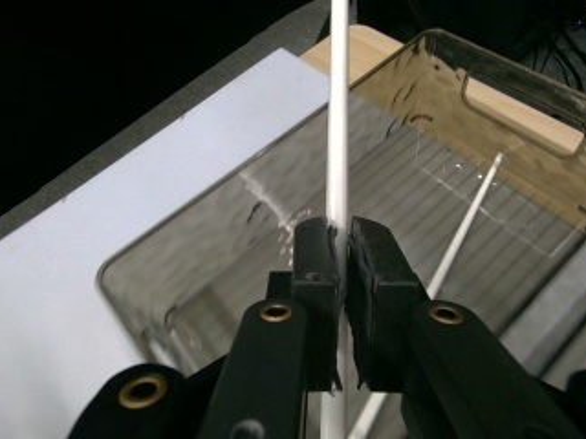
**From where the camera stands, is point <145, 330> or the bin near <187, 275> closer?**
point <145, 330>

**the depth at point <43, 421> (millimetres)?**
248 mm

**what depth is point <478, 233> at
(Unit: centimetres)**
26.0 cm

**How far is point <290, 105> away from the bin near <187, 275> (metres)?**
0.179 m

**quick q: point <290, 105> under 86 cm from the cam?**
yes

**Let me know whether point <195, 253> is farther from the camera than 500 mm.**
no

